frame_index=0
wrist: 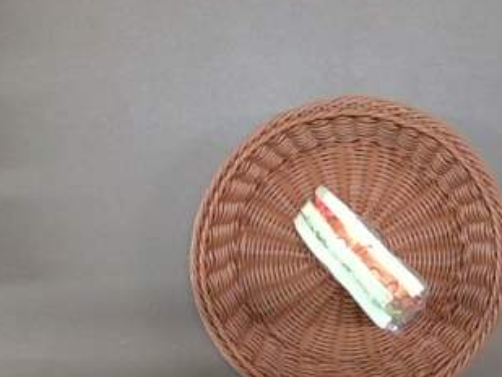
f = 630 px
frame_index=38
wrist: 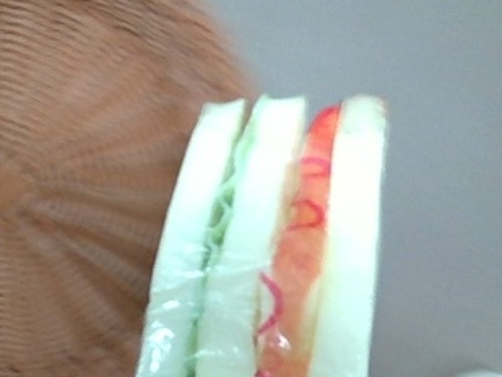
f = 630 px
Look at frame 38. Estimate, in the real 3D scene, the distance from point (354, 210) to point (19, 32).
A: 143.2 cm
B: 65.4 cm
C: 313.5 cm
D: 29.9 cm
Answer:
D
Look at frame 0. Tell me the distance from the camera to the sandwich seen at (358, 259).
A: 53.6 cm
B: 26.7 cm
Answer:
A
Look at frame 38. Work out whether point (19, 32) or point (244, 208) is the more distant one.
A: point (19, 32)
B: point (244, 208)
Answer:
A
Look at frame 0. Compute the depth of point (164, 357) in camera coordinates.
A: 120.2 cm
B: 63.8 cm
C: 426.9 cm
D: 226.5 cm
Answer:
B
